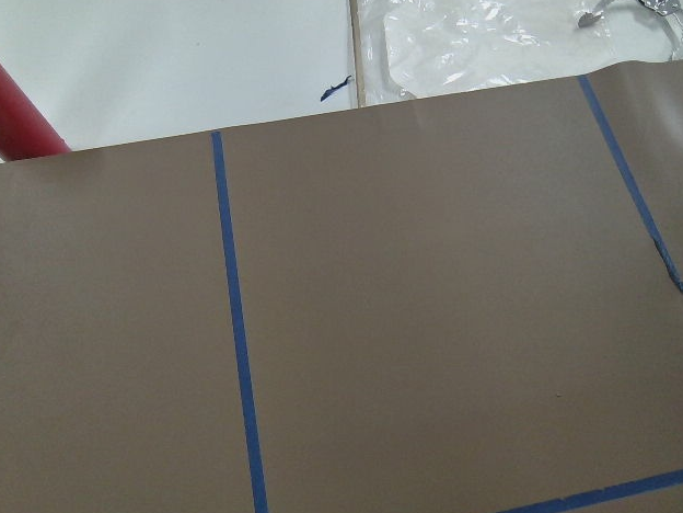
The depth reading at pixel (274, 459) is 16.1 inches.
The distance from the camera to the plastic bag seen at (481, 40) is 28.0 inches.
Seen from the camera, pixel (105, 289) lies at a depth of 18.2 inches.
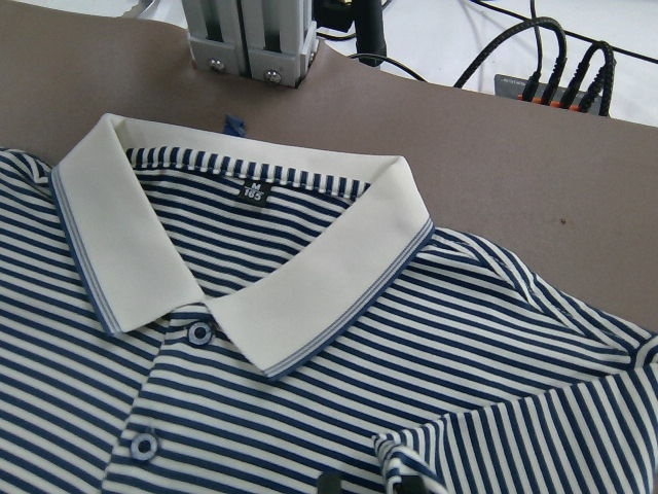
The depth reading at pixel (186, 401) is 8.0 inches.
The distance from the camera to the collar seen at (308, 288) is 8.9 inches.
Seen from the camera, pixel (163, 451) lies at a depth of 7.6 inches.
